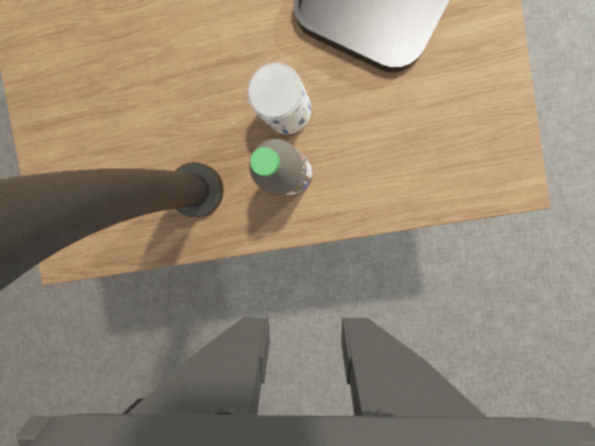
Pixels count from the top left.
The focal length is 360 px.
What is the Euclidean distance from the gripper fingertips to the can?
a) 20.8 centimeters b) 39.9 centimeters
b) 39.9 centimeters
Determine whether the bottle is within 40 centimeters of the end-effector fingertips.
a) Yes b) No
a) Yes
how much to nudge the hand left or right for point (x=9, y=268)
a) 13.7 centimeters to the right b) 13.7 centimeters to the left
b) 13.7 centimeters to the left
